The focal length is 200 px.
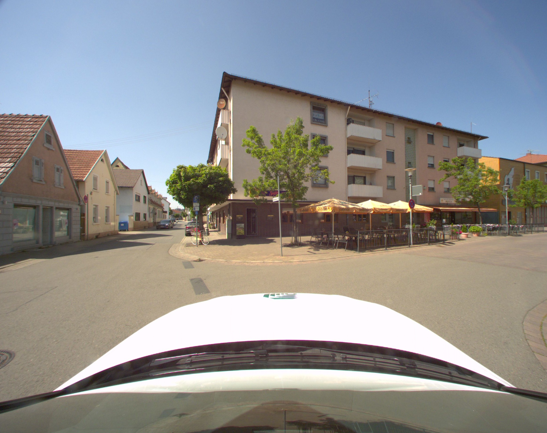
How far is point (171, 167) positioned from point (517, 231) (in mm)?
29878

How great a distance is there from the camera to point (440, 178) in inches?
971

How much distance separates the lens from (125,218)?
2728 centimetres

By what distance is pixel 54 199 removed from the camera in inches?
490

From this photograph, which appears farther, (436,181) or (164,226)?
(164,226)

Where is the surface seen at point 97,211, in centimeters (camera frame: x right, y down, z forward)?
(-1569, -34, 1785)

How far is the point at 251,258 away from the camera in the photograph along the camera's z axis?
870 centimetres

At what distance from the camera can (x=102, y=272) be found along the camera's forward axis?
21.0 feet

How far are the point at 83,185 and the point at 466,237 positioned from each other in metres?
29.8

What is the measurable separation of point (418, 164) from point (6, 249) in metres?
32.8

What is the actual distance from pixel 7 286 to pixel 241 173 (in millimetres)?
12613

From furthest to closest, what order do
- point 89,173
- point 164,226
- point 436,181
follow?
1. point 164,226
2. point 436,181
3. point 89,173

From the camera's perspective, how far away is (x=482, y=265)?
679 centimetres

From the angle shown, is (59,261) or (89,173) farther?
(89,173)

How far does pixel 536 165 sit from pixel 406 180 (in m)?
30.1

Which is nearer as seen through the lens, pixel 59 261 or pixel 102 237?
pixel 59 261

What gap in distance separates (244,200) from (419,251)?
36.6 feet

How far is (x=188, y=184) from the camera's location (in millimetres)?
11433

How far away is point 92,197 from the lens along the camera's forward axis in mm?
16927

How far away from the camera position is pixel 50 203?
481 inches

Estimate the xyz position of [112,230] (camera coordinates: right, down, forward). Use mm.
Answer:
(-16873, 1499, 20975)

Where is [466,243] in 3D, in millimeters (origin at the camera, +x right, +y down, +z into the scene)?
(11916, 1776, 12913)

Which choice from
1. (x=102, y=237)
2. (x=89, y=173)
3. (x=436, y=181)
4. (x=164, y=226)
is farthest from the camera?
(x=164, y=226)
